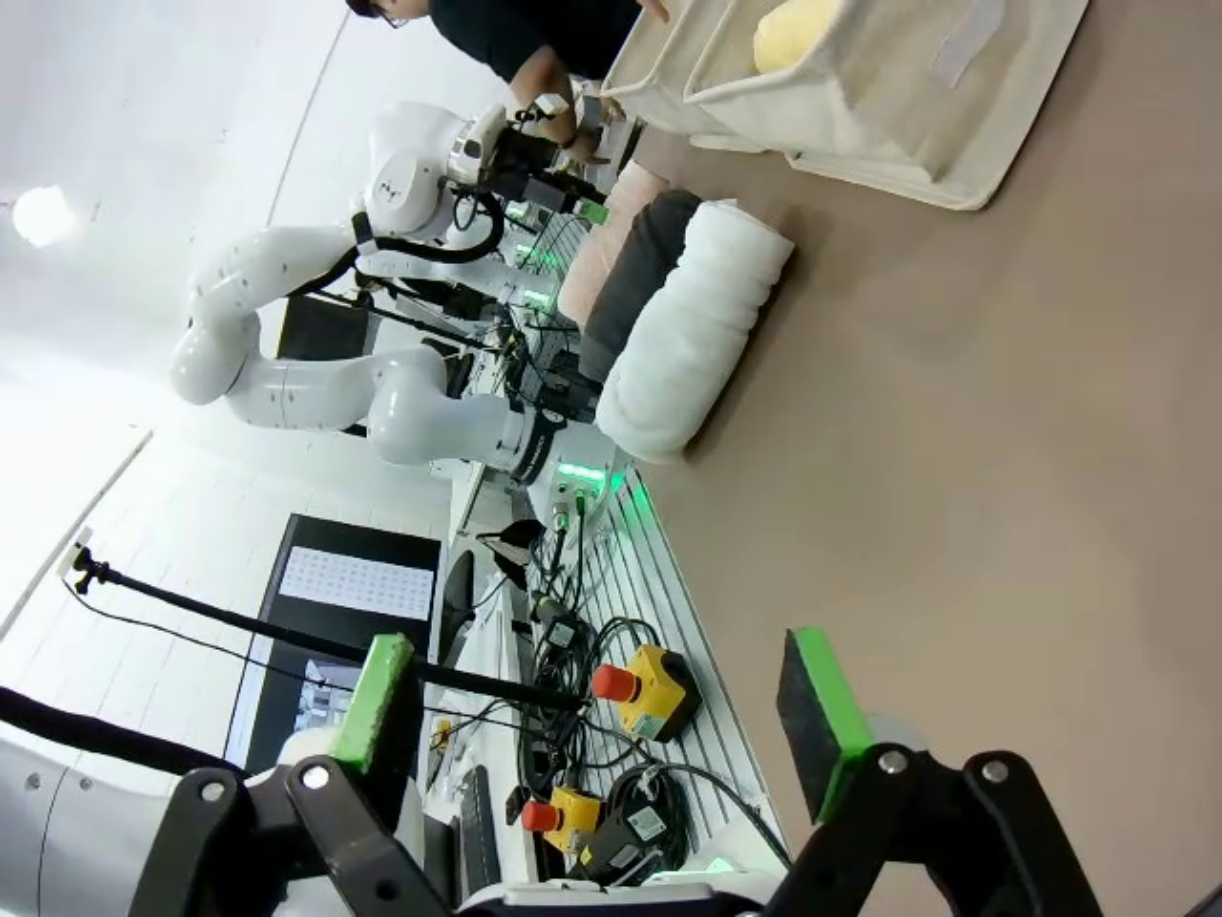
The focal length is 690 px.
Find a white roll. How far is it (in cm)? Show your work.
Pixel: (684, 344)
Edges: (630, 451), (751, 217)
Size in pixels = √((751 − 630)² + (451 − 217)²) = 263 px
True size ≈ 20.6 cm
Depth = focal length × true size ÷ size in pixels = 690 × 20.6 ÷ 263 = 54.0 cm
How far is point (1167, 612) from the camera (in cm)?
18.5
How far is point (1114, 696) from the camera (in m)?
0.195
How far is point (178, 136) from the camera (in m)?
3.562
